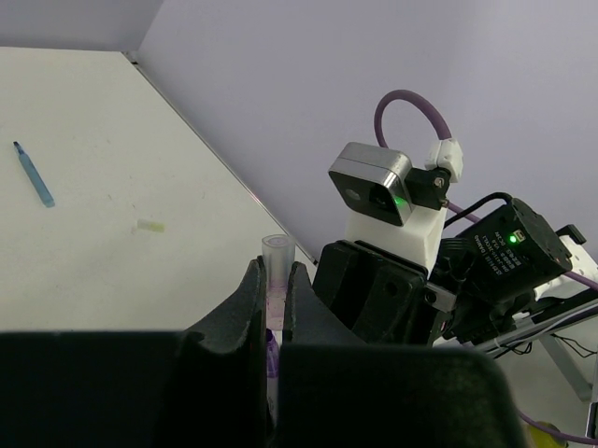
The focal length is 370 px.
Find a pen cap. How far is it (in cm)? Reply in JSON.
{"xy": [277, 247], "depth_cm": 13.7}
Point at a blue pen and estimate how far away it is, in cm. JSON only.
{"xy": [47, 198], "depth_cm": 46.9}
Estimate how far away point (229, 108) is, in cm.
80.6
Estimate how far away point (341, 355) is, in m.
0.034
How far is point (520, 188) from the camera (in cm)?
66.0
